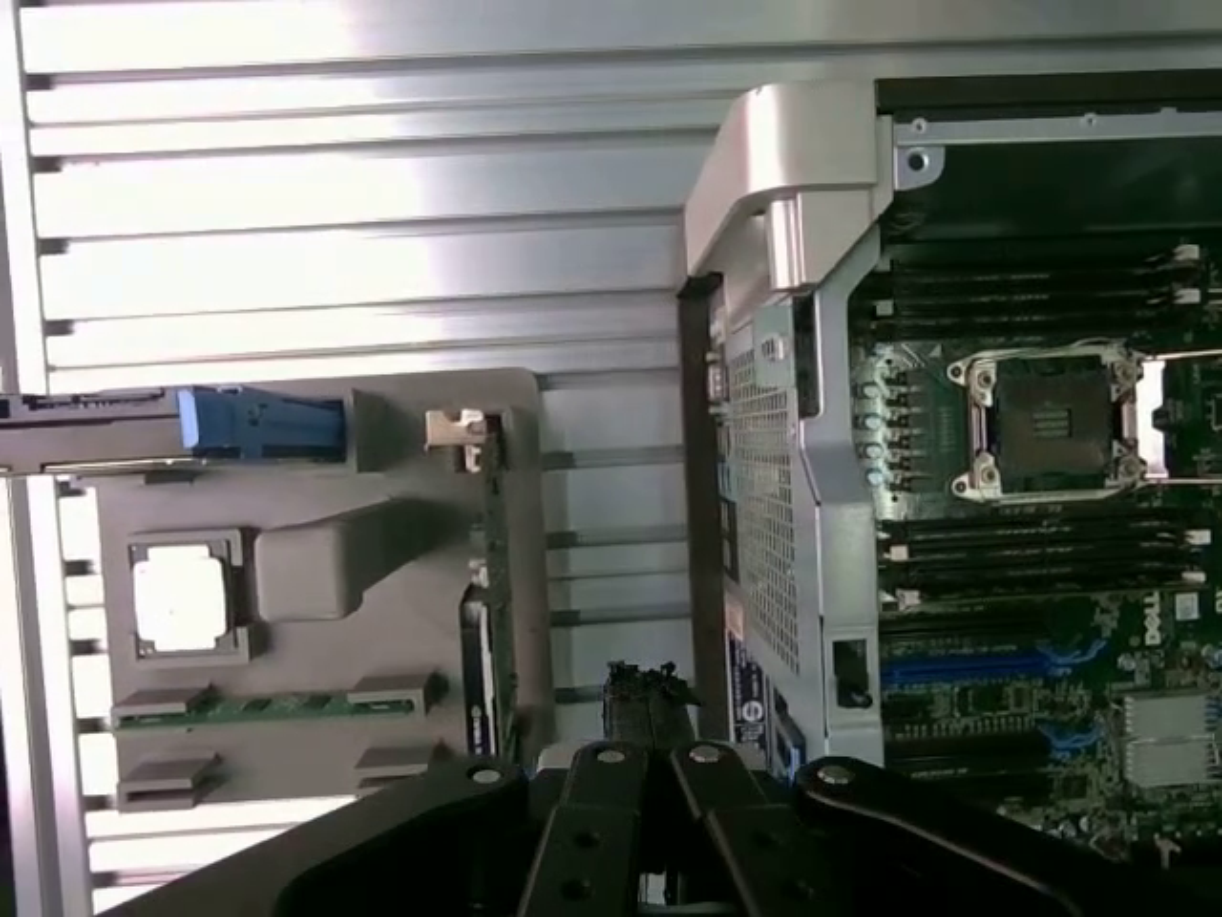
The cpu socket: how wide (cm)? 8.1 cm
